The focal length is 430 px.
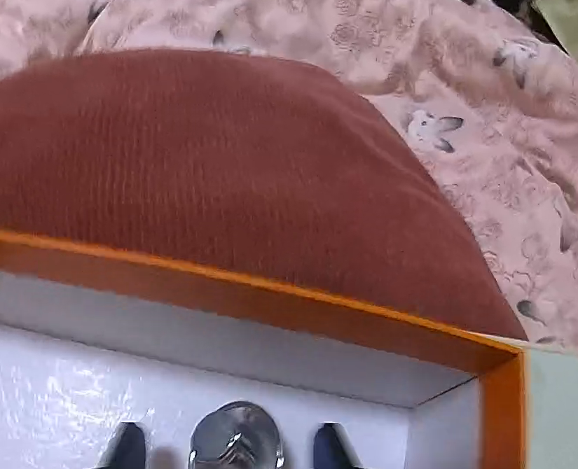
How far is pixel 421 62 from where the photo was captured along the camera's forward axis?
440mm

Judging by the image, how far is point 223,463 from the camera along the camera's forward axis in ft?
0.38

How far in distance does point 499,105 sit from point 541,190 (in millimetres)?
102

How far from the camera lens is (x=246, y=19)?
41.5cm

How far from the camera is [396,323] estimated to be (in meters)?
0.10

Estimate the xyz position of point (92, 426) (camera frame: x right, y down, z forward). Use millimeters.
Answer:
(-64, 61, 120)

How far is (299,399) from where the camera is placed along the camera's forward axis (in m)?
0.14

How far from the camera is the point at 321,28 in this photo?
0.43m

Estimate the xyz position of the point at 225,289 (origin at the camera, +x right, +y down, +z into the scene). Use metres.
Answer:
(-0.014, 0.012, 0.095)

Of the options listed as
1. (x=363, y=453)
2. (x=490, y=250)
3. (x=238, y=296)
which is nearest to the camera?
(x=238, y=296)

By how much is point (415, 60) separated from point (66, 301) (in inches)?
17.38

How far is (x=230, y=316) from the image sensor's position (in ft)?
0.34

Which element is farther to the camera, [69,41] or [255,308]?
[69,41]

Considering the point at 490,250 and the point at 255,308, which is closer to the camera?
the point at 255,308

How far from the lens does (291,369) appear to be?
0.420 feet

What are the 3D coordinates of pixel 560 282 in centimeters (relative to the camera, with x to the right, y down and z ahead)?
(25.0, 2.8, 34.3)

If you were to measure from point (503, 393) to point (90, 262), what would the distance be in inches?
4.23

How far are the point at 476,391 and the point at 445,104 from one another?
0.40m

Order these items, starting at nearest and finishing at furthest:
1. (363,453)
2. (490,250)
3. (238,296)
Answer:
(238,296), (363,453), (490,250)

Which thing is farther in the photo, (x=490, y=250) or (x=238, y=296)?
(x=490, y=250)

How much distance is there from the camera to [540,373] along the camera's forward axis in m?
0.17

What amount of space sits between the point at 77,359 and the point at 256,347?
0.212ft

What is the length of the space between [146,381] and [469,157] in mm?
377
